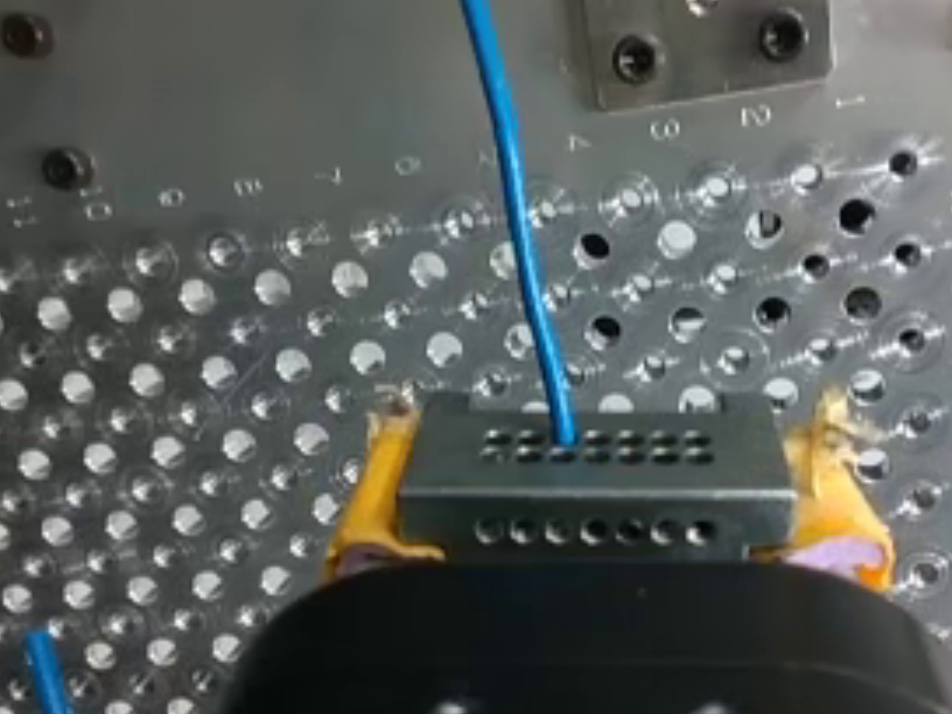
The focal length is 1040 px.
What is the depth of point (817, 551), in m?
0.113
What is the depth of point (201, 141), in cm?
25.1
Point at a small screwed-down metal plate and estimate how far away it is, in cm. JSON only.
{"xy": [701, 33], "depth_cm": 22.2}
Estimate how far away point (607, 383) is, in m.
0.258
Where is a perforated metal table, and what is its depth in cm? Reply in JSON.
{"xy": [117, 397], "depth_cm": 27.7}
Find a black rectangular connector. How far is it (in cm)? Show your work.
Pixel: (589, 509)
Opposite edges: (404, 476), (789, 476)
Apparent size = 789 - 404 = 385 px
Actual size ~ 4.2 cm
Distance = focal length * actual size / apparent size = 1040 * 4.2 / 385 = 11.3 cm
